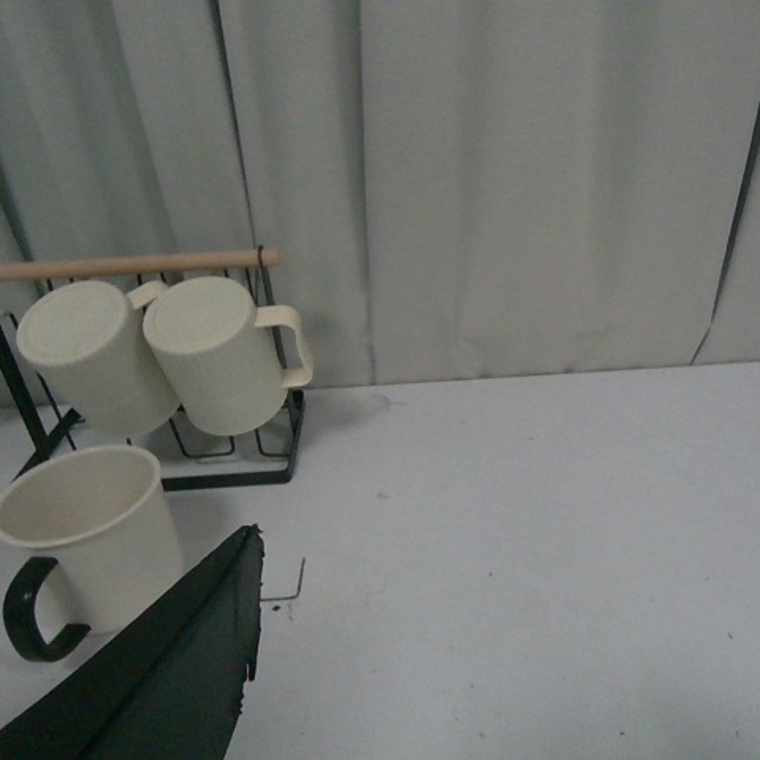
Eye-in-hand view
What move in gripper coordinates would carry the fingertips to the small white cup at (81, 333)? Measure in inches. 10.0 to the left / 4.3 down / 12.1 forward
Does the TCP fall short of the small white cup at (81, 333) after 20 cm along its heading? Yep
